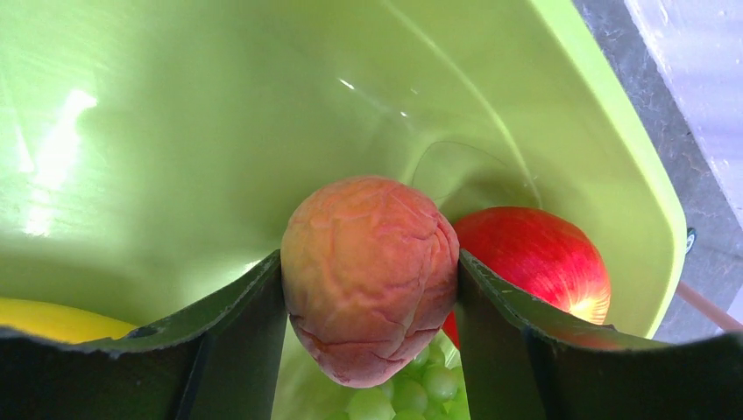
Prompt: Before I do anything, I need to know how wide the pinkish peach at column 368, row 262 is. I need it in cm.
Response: Best guess: 6.1 centimetres.

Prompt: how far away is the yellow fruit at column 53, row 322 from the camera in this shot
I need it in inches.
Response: 4.6 inches from the camera.

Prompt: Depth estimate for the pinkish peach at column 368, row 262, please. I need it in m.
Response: Depth: 0.110 metres.

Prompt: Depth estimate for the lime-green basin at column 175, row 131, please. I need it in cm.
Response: 12.5 centimetres, roughly.

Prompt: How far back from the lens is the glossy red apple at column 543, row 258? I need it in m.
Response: 0.150 metres.

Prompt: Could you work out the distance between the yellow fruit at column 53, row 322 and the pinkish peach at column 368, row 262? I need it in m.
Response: Approximately 0.101 metres.

